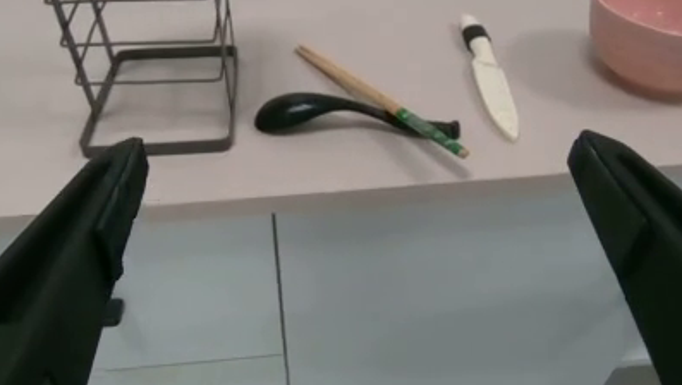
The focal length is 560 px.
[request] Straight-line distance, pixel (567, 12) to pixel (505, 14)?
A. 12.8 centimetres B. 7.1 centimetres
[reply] B
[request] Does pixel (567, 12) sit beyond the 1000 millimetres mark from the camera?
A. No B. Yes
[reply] A
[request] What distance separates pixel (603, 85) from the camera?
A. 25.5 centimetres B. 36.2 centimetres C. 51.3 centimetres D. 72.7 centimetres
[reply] C
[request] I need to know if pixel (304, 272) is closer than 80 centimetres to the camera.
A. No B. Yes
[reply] B
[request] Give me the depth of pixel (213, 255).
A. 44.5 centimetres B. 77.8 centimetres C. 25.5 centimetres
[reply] A
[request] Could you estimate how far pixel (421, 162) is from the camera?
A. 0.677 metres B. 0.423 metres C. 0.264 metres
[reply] B
